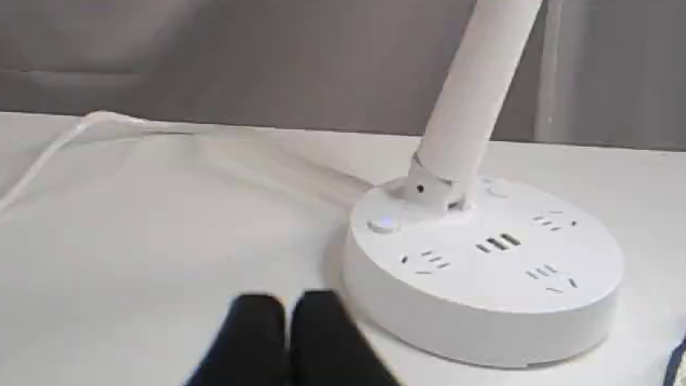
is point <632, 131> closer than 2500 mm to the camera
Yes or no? Yes
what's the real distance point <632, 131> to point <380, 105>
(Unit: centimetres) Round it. About 39 cm
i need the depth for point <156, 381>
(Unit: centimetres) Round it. About 43 cm
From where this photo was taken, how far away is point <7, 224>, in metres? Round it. About 0.54 m
